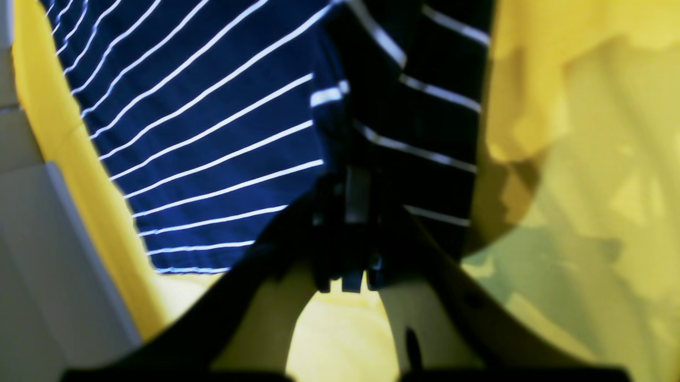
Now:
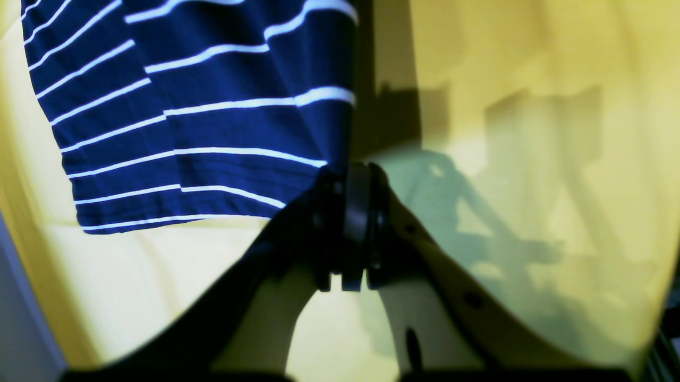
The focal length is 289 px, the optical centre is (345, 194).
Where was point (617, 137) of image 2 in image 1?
[639, 256]
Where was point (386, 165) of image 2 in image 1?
hidden
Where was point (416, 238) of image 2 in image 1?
on the gripper
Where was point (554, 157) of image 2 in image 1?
[576, 268]
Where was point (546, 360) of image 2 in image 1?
on the gripper
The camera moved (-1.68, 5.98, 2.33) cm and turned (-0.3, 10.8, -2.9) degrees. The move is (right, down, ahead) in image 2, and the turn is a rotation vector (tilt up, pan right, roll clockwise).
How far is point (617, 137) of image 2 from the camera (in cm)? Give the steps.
Same point in image 1: (639, 256)
Lens distortion: small
With the camera's turn undone = (639, 256) rotated by (0.3, -10.8, 2.9) degrees = (542, 257)
Parallax in y = 257 - 137 = 120 px
Pixels from centre = 257 - 194 = 63 px
Depth = (focal length · move down - pixels from centre · move ahead) / parallax = (289 · 5.98 - 63 · 2.33) / 120 = (1728.22 - 146.79) / 120 = 1581.43 / 120 = 13.2 cm
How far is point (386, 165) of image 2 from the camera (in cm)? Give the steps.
Same point in image 1: hidden, so can't triangulate
Depth ≈ 17.3 cm
